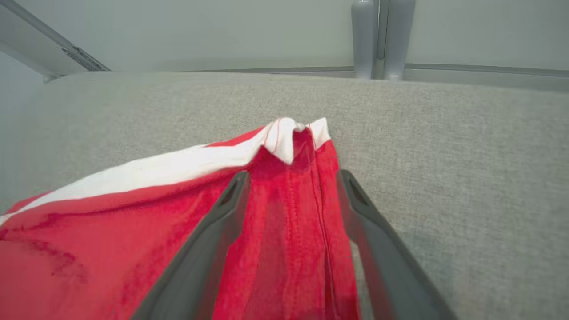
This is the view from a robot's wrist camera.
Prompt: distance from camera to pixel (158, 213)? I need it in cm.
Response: 13.8

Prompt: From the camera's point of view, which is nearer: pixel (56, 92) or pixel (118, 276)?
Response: pixel (118, 276)

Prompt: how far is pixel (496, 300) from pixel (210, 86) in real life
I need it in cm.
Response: 21.9

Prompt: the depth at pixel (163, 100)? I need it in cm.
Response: 19.2

